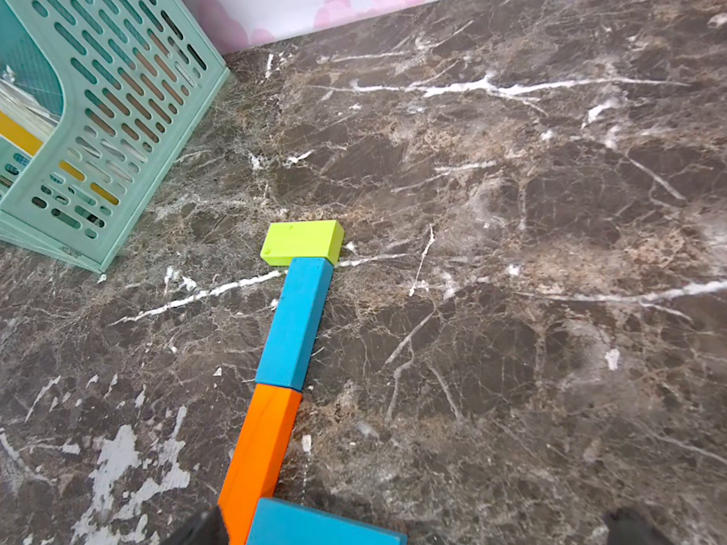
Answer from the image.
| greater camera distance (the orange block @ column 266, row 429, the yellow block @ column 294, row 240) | the yellow block |
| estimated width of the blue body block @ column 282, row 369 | 3 cm |
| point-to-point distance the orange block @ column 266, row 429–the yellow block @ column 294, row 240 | 13 cm |
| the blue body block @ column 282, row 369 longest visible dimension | 9 cm |
